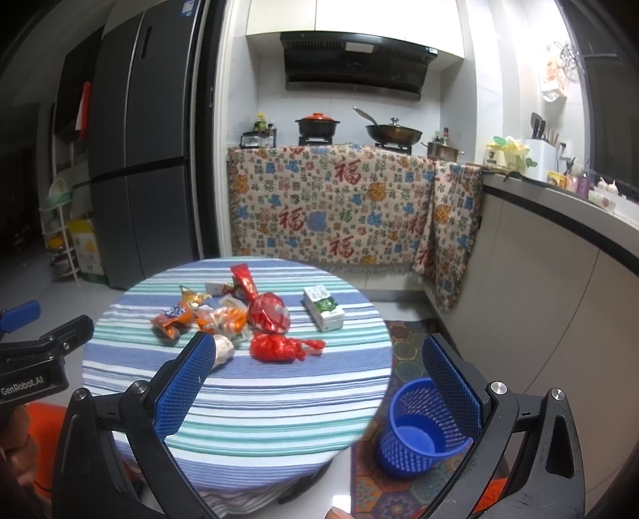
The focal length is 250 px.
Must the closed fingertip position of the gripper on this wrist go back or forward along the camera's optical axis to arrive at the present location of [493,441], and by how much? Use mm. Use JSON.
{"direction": "back", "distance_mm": 90}

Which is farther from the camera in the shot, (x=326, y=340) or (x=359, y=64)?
(x=359, y=64)

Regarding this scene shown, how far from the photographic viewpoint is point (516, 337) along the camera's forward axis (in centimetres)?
52.5

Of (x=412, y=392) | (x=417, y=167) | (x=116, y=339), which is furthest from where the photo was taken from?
(x=417, y=167)

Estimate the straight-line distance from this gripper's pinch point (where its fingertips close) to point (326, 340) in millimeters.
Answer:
336

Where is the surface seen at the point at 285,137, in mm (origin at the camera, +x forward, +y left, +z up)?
(1435, 203, 823)

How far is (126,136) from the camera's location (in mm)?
854

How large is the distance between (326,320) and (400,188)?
2.640 ft

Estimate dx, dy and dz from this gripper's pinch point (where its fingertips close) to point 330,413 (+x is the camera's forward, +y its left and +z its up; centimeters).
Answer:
(17.3, -1.8, -17.3)

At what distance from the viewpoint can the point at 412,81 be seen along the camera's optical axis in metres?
1.120

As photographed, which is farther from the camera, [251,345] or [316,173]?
[316,173]

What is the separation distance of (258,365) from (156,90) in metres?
1.270

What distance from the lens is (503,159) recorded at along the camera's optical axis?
2.740ft

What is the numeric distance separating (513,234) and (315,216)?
2.668 feet

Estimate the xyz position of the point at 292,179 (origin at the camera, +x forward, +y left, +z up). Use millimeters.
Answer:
(1024, 109, 371)

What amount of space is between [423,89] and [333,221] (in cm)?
119.4

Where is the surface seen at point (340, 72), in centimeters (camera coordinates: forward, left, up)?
(112.9, -14.0, 114.6)

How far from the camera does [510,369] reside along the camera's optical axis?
0.525m

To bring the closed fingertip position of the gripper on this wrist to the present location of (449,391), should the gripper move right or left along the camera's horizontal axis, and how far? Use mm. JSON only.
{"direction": "right", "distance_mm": 49}

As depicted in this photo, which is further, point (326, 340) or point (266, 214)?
point (266, 214)

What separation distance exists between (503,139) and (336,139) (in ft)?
3.315

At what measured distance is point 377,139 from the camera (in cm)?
118.7

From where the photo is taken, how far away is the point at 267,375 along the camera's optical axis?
14.19 inches

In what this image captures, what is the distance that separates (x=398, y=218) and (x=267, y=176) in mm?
623

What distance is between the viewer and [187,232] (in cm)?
108.0

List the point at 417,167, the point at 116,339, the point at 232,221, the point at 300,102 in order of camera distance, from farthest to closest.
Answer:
the point at 300,102, the point at 232,221, the point at 417,167, the point at 116,339

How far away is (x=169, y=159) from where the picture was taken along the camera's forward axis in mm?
934
